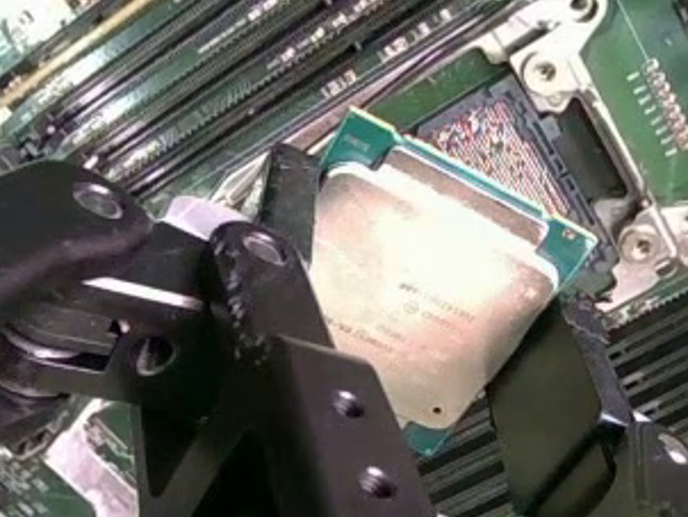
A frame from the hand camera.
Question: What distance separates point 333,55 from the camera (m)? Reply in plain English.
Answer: Depth: 0.180 m.

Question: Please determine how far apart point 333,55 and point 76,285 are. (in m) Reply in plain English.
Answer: They're about 0.092 m apart.

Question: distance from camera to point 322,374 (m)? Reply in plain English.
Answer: 0.090 m, roughly.

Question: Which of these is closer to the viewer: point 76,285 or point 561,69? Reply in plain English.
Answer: Point 76,285 is nearer.

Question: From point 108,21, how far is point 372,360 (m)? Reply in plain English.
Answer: It comes to 0.086 m.

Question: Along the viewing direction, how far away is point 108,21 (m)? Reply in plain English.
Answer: Roughly 0.178 m.

